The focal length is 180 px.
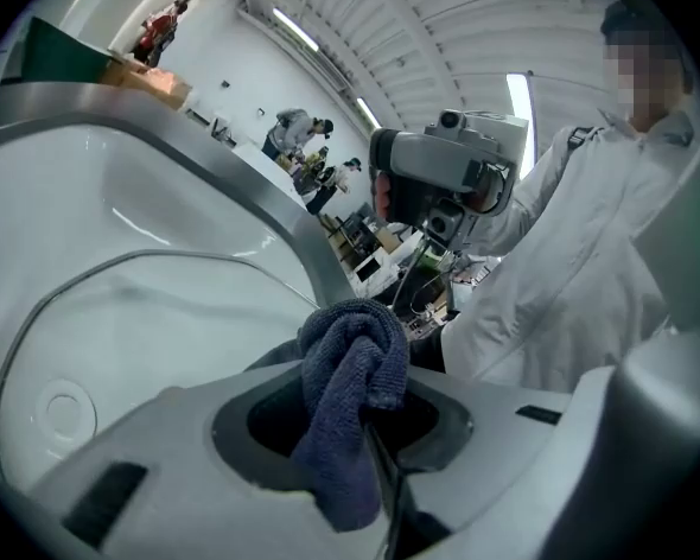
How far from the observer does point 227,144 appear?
2.838m

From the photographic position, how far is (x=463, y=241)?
0.184m

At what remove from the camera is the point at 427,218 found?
171 millimetres

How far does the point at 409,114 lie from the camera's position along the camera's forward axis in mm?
2421

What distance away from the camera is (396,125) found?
281.7cm

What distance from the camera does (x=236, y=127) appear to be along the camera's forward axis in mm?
2789
